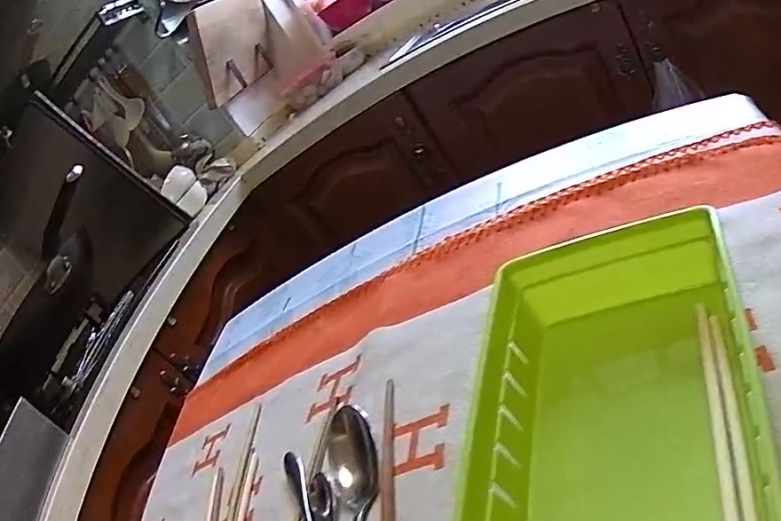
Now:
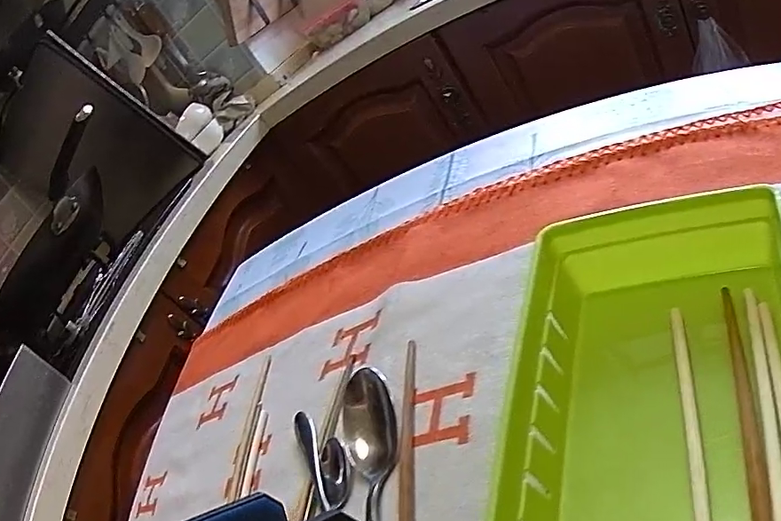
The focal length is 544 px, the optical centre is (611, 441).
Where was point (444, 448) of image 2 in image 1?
[422, 474]
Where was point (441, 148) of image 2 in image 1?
[414, 202]
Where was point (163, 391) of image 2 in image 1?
[158, 444]
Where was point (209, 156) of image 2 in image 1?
[193, 218]
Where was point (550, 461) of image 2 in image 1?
[517, 476]
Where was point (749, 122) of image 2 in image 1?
[696, 154]
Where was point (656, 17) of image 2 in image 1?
[613, 62]
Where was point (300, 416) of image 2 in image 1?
[289, 456]
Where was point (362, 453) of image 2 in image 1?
[346, 483]
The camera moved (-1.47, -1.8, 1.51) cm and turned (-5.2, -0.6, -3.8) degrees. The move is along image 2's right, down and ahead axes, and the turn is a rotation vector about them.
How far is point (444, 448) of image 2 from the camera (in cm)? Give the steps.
Match in image 1: (422, 474)
Lens distortion: too large to triangulate
Depth by eye ~ 26.5 cm
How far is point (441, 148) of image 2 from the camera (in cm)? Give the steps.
Match in image 1: (414, 202)
Lens distortion: too large to triangulate
Depth by eye ~ 79.9 cm
